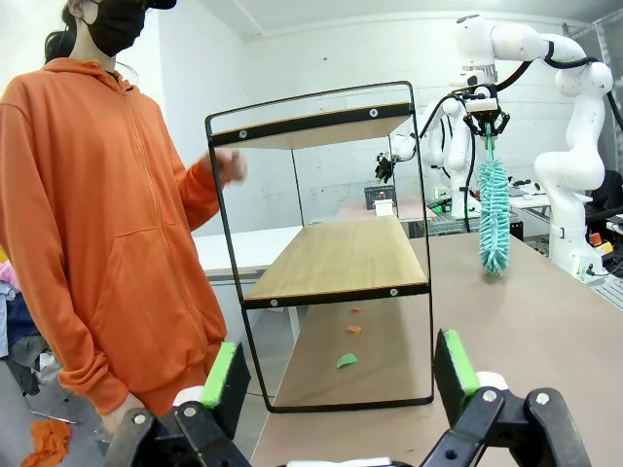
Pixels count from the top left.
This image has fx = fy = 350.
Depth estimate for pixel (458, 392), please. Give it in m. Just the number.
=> 0.101
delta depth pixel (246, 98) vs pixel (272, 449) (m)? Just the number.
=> 2.909
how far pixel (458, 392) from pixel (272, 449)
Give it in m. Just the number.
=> 0.319
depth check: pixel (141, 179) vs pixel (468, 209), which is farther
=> pixel (468, 209)
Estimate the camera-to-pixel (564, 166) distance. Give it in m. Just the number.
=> 0.809
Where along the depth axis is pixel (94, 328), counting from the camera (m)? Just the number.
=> 0.457
